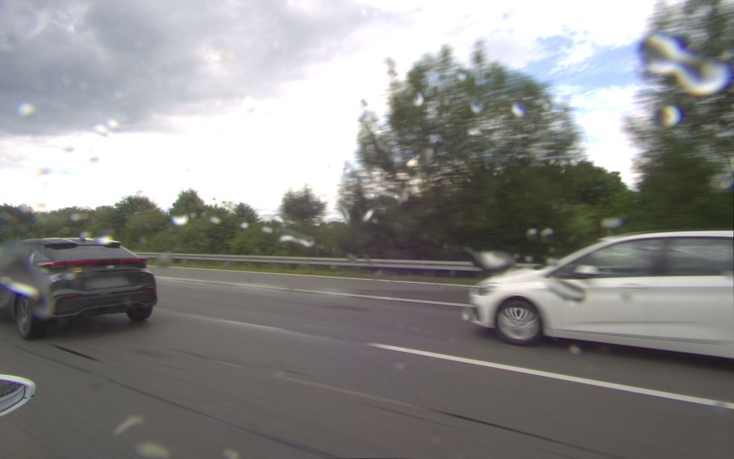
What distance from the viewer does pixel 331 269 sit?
20.7 metres

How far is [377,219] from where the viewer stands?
17.5 metres

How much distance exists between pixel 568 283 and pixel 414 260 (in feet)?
42.3

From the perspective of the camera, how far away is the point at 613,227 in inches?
1343

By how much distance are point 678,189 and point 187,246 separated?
2825cm

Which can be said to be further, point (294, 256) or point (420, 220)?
point (294, 256)

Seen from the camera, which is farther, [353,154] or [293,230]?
[293,230]

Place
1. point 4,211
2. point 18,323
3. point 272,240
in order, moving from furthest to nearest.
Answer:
point 4,211
point 272,240
point 18,323

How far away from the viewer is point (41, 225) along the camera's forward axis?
6420 cm

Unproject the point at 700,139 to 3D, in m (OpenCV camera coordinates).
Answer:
(11.83, -3.31, 13.33)

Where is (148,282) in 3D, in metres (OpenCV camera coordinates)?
(-3.26, 0.66, 5.58)

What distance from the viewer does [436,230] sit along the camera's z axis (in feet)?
55.4

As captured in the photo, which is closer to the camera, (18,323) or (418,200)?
(18,323)

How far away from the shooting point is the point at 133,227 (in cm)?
5029

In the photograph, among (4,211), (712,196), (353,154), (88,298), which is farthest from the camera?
(4,211)

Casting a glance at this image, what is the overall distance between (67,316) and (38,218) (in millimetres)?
97828

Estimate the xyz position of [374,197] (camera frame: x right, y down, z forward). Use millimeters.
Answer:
(341, -1766, 17879)

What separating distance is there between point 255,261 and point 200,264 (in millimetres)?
5246

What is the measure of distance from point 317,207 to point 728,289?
22.0 m

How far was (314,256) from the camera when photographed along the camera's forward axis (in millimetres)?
21397

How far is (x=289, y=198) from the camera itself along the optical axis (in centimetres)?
2431

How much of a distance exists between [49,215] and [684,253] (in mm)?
84393

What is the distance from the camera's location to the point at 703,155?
1098cm
